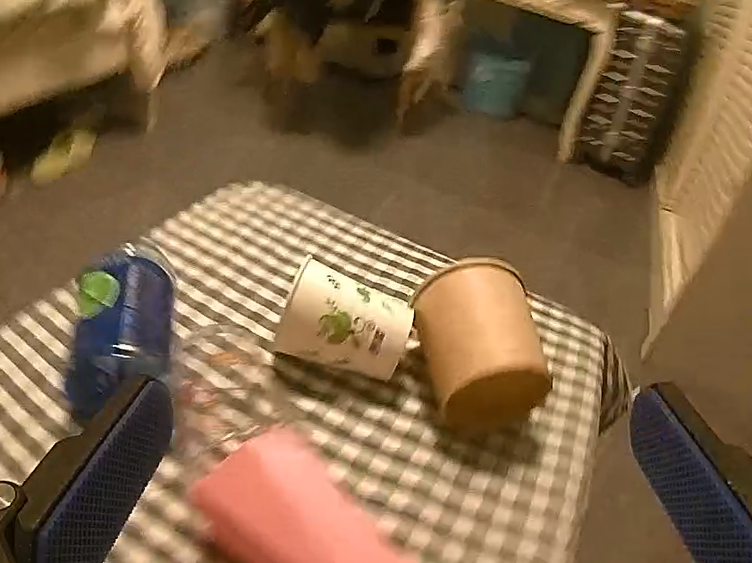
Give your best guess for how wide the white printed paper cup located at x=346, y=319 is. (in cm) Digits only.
8.2
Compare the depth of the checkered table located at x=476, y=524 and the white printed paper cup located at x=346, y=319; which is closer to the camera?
checkered table
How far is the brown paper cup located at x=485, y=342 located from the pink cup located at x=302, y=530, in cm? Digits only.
16.4
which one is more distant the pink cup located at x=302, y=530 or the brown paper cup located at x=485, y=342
brown paper cup
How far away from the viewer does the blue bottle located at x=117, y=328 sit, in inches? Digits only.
10.8
